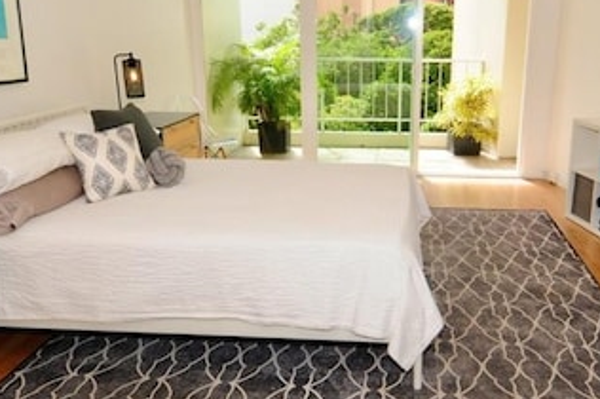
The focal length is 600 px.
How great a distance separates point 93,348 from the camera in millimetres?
3096

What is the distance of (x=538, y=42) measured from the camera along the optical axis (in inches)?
232

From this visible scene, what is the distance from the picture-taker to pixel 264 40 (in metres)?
6.75

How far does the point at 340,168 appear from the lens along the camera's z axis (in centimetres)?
386

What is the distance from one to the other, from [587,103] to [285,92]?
10.4ft

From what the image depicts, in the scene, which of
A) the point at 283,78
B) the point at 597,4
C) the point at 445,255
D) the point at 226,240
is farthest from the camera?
the point at 283,78

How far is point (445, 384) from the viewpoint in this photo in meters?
2.63

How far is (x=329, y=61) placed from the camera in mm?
6436

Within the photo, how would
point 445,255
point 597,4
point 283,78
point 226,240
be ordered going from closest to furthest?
point 226,240
point 445,255
point 597,4
point 283,78

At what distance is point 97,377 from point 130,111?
188cm

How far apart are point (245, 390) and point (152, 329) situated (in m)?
0.51

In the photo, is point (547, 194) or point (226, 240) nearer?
point (226, 240)

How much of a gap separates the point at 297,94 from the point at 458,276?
362 cm

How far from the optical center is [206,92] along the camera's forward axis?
6.73 meters

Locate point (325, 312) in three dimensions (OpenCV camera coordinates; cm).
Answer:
(12, 48, 258)

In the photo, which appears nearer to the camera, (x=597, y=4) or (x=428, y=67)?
(x=597, y=4)

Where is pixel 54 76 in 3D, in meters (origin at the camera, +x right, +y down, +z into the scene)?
(-1.54, -0.78, 4.05)

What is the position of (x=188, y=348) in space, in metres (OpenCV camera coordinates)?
(-0.53, 0.73, 3.06)

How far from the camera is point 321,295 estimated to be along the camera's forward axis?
2.57m

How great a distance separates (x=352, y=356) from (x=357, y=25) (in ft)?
14.0

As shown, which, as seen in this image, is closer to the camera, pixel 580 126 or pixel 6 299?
pixel 6 299

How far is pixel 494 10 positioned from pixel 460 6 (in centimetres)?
79

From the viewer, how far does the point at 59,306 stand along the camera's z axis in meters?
2.82
